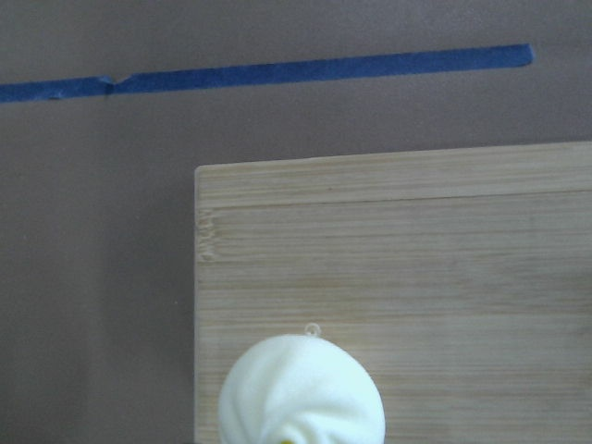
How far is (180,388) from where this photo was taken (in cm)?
19.2

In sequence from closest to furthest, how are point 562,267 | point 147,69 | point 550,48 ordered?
point 562,267, point 550,48, point 147,69

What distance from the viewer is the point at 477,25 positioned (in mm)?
191

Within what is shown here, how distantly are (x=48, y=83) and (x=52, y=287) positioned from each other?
0.102 meters

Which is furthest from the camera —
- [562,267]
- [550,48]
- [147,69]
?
[147,69]

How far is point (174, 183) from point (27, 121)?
0.085 m

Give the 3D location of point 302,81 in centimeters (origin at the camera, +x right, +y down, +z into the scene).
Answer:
(0.2, -6.4, 19.9)

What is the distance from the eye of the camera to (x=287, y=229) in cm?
17.7

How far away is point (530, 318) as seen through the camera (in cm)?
16.3

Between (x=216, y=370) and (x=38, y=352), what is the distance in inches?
3.70

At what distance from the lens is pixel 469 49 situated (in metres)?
0.191

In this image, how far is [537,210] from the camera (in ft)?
0.547

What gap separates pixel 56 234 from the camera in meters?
0.207

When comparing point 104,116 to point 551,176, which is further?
point 104,116

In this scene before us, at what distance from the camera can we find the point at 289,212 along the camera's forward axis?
0.178m

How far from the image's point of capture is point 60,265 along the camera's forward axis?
0.205 m

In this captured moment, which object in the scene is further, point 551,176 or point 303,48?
point 303,48

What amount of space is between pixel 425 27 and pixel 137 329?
0.627 feet

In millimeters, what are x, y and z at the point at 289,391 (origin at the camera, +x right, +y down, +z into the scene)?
(-3, 56, 139)

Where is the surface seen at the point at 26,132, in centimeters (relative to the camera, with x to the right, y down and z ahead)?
(-13.6, -4.4, 21.4)

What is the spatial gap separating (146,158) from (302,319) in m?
0.106

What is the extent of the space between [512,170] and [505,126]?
2.7 cm

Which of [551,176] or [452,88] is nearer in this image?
[551,176]
